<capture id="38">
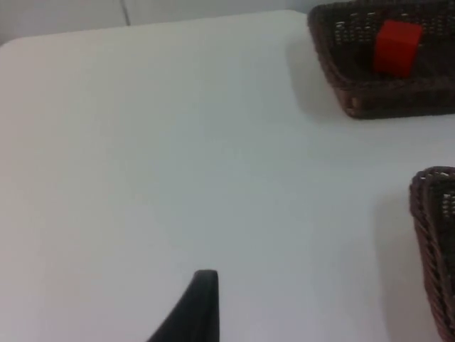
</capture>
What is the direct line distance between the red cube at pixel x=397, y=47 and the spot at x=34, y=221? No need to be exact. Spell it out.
forty-eight centimetres
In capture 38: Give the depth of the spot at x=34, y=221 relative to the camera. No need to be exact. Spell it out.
forty-nine centimetres
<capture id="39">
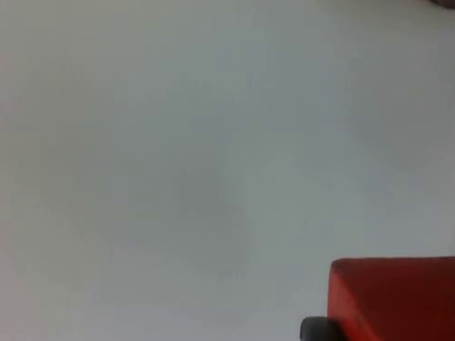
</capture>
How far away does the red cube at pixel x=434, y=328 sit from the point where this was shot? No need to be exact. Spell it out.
nine centimetres
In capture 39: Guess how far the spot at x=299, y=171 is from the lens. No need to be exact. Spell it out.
twenty-nine centimetres
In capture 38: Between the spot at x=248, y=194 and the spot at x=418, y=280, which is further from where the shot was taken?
the spot at x=248, y=194
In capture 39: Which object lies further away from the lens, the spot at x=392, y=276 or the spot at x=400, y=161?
the spot at x=400, y=161
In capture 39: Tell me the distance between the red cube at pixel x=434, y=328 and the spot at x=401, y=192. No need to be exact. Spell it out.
twenty centimetres
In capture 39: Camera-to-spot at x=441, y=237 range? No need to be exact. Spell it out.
twenty-eight centimetres
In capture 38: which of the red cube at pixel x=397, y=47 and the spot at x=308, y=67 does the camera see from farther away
the spot at x=308, y=67
